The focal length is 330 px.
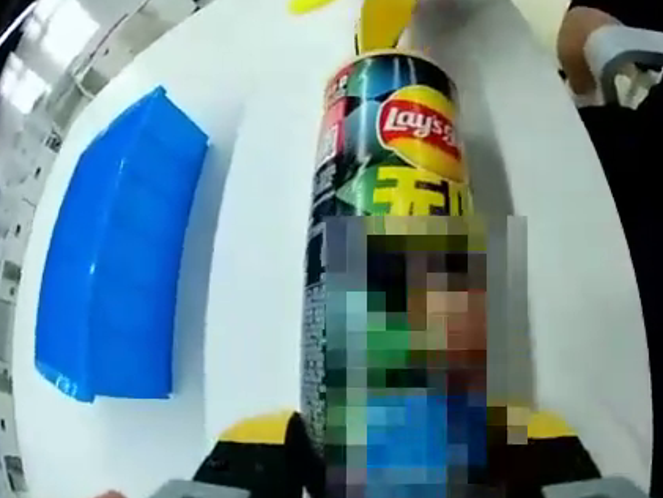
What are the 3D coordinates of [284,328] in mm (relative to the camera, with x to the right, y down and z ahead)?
(-27, 44, 181)

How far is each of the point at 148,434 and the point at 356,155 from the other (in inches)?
10.21

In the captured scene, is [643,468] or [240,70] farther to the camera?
[240,70]

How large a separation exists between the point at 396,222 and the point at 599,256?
4.25 inches

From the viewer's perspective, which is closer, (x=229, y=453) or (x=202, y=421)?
(x=229, y=453)

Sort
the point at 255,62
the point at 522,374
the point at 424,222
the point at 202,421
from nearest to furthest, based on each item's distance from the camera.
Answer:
the point at 424,222, the point at 522,374, the point at 202,421, the point at 255,62

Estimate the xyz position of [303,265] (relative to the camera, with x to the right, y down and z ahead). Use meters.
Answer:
(-0.016, 0.009, 0.189)

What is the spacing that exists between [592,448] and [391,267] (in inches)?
4.93

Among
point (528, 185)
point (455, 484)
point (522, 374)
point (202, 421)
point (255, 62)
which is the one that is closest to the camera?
point (455, 484)

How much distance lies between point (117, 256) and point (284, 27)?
303 millimetres

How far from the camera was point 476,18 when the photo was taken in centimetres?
20.7

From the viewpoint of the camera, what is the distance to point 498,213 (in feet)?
0.488

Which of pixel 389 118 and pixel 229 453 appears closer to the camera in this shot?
pixel 229 453

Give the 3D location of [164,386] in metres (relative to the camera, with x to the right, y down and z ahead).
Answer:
(-0.123, 0.094, 0.200)

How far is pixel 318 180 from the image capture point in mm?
122

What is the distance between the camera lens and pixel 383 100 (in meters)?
0.116

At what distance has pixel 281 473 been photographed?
68mm

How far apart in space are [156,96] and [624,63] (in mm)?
459

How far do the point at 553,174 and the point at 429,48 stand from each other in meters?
0.142

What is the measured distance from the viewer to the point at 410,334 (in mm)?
81

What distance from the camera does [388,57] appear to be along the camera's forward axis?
0.125 metres

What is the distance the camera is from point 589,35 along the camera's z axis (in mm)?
243

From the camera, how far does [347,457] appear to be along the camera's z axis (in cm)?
7.5
